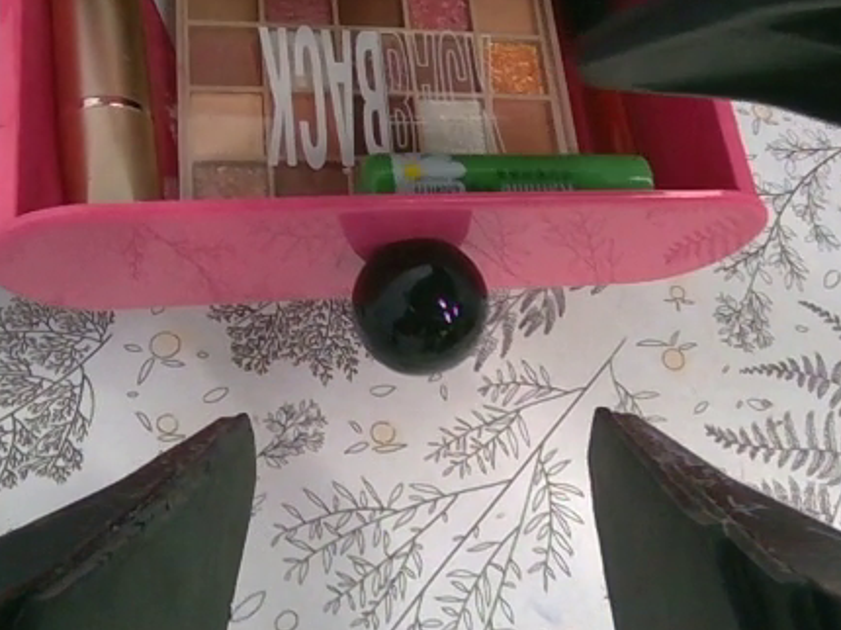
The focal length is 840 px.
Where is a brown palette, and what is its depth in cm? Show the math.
Position in the image: (362, 18)
Edge pixels: (179, 38), (552, 28)
Apparent size = √((552 − 179)² + (38 − 28)²) = 373 px
Physical size ≈ 10.2 cm
Distance from the camera = focal length × physical size / apparent size = 840 × 10.2 / 373 = 23.0 cm
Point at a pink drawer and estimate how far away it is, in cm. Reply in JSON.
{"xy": [167, 253], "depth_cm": 17.6}
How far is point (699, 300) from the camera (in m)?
0.309
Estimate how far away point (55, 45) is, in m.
0.195
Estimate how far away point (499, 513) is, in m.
0.258
